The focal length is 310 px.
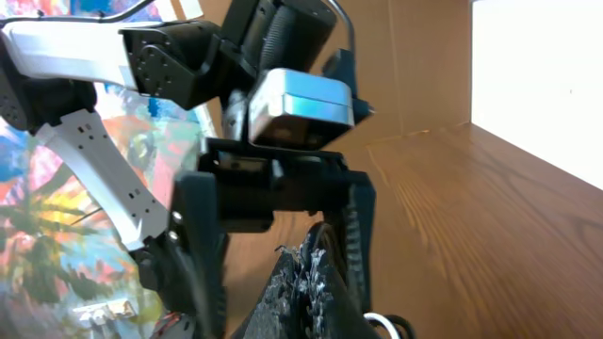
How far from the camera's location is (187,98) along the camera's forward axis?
0.243 m

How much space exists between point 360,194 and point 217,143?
0.313 ft

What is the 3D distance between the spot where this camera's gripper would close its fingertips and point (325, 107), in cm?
7.6

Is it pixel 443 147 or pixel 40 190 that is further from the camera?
pixel 40 190

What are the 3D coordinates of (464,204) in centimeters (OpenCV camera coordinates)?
(33.2, 7.4, 60.9)

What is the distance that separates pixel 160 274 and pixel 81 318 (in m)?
1.199

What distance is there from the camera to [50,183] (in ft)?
3.341

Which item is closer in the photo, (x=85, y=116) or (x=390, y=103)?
(x=85, y=116)

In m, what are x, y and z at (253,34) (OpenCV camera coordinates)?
(-0.033, -0.098, 0.223)

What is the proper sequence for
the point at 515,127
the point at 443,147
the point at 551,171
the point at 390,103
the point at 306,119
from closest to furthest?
the point at 306,119
the point at 551,171
the point at 515,127
the point at 443,147
the point at 390,103

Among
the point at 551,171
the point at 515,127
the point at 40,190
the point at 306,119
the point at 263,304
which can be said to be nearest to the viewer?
the point at 263,304

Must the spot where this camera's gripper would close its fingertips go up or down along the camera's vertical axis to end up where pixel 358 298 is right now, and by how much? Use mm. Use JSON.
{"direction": "down", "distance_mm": 39}

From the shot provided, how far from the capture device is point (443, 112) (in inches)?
37.49

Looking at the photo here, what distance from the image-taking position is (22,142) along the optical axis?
0.957 m

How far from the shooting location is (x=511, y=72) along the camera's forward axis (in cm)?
74.4

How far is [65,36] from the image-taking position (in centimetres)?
27.9

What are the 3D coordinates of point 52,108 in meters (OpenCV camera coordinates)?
(-0.295, -0.071, 0.362)

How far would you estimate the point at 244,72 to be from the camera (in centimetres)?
23.6

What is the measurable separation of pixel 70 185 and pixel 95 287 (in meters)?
0.460

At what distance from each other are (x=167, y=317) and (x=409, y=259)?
15.75 inches

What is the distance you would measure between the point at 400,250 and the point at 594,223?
0.310 m

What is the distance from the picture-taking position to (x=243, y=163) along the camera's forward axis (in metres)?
0.187

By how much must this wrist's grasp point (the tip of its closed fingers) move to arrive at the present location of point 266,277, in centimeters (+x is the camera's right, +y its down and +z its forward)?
(-5.8, 16.3, 45.7)

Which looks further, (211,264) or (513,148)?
(513,148)

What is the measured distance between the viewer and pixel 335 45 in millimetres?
868

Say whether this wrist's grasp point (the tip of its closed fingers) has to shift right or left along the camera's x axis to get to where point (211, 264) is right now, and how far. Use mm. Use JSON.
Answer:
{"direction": "left", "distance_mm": 42}

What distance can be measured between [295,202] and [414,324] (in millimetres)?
317
